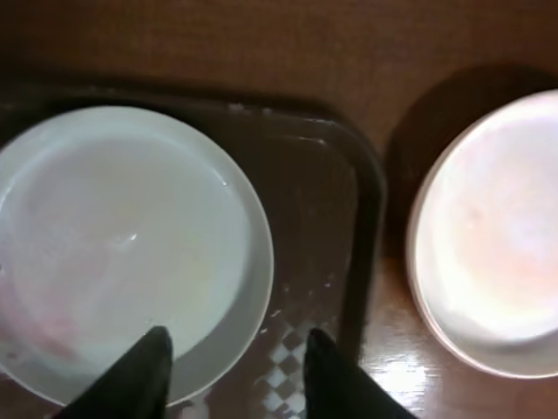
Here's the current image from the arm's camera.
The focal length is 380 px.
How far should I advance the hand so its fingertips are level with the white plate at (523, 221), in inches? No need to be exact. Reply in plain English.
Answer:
Moving straight along its axis, the tool tip reaches the level of the white plate at (523, 221) after 7 in.
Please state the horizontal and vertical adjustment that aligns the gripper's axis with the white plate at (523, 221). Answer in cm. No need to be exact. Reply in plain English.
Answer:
The sideways and vertical offset from the gripper's axis to the white plate at (523, 221) is 20 cm to the right and 5 cm down.
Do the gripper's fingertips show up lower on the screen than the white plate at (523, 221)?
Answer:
Yes.
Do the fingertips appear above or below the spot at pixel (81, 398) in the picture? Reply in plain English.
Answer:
The fingertips appear above the spot at pixel (81, 398) in the picture.
